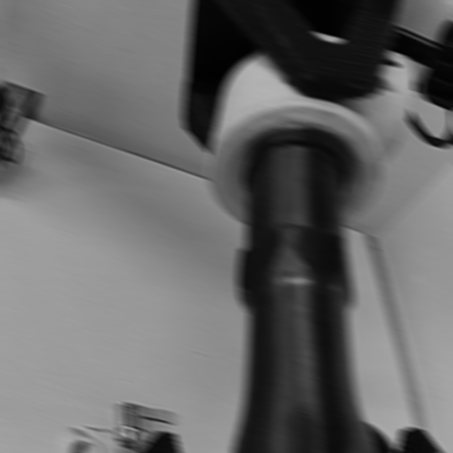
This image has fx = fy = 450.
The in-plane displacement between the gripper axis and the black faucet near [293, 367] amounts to 0.002 m to the left and 0.043 m up.
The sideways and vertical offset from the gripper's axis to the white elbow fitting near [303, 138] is 0.000 m to the right and 0.064 m up.
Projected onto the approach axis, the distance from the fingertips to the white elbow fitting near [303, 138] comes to 0.024 m.
